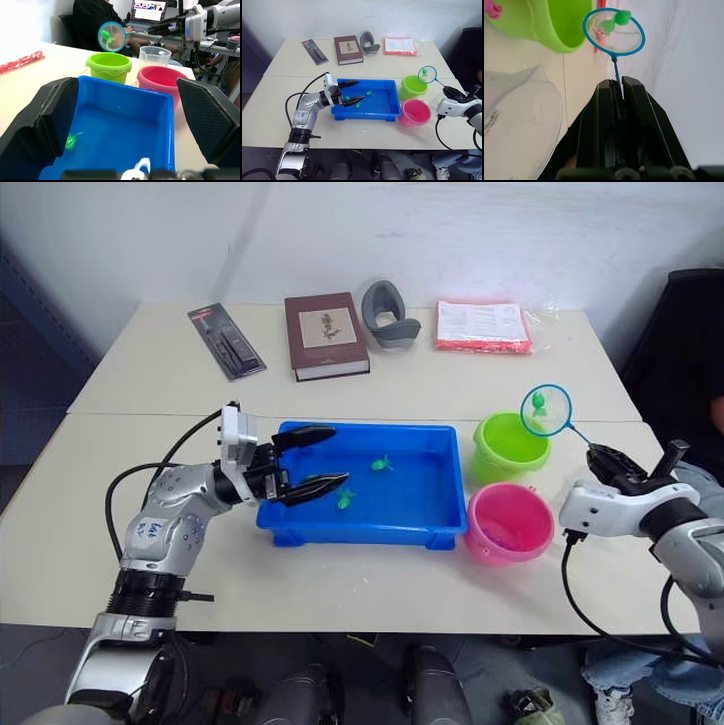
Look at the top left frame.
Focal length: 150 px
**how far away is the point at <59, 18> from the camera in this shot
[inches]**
About 42.9 inches.

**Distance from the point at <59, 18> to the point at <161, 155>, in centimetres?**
About 119.9 centimetres.

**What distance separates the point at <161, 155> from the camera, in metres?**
About 0.196 metres.

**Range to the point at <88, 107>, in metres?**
About 0.327 metres.

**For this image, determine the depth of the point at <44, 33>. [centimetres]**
About 98.7 centimetres.

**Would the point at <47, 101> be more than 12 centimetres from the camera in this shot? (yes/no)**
No.

